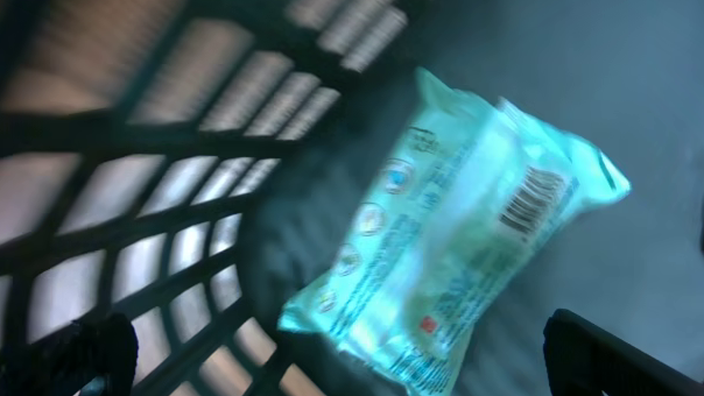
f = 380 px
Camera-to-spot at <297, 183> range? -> 178 millimeters
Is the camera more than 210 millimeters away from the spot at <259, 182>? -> no
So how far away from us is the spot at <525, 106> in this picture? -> 156 millimeters
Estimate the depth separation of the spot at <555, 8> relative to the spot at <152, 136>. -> 59 millimeters
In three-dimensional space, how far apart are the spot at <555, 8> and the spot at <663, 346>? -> 146 millimeters
